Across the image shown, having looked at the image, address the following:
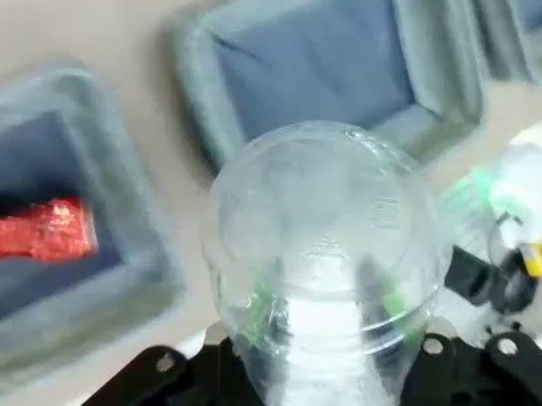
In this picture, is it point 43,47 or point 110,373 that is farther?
point 110,373

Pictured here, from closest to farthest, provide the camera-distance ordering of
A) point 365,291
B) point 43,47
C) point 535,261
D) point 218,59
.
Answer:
point 365,291 < point 43,47 < point 218,59 < point 535,261

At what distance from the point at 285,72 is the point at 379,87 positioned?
11.6 cm

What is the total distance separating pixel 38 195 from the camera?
393 mm

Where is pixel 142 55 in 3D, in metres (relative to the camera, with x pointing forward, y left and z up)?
(0.399, 0.114, 0.127)

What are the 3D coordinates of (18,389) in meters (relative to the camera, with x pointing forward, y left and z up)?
(0.356, 0.217, -0.162)

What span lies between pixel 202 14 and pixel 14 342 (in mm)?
348

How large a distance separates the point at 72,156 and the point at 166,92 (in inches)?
3.96

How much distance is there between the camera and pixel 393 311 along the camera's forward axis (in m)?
0.089

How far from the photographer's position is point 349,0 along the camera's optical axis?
0.454 m

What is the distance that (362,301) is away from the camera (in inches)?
3.41

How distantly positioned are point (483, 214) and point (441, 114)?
1.303ft

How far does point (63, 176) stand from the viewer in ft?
1.306

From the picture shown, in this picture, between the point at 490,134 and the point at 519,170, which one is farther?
the point at 519,170

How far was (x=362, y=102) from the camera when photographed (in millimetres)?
499

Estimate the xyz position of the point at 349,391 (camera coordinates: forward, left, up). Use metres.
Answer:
(0.092, -0.015, -0.038)

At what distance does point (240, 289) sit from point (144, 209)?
286mm

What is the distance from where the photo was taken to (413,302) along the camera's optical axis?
9.1cm

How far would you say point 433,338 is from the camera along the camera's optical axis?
0.347ft

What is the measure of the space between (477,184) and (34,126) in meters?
0.731

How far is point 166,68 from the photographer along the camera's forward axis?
411 millimetres

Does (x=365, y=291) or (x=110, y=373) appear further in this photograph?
(x=110, y=373)

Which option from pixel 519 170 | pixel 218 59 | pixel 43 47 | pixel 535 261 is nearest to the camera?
pixel 43 47
